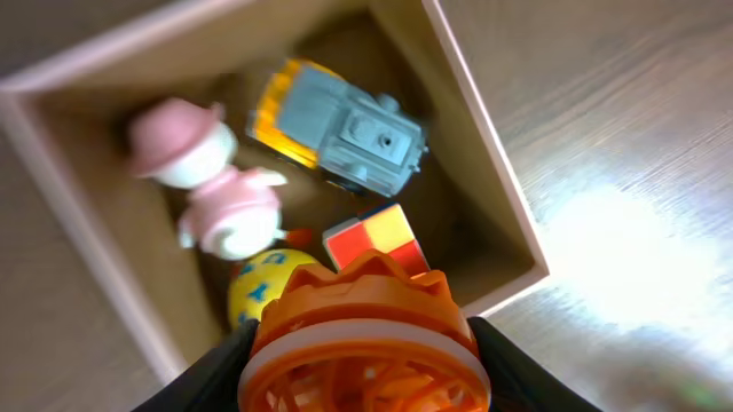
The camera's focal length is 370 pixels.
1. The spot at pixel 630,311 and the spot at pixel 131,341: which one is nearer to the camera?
the spot at pixel 131,341
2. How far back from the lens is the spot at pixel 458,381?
0.071 m
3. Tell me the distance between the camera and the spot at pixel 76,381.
0.262 m
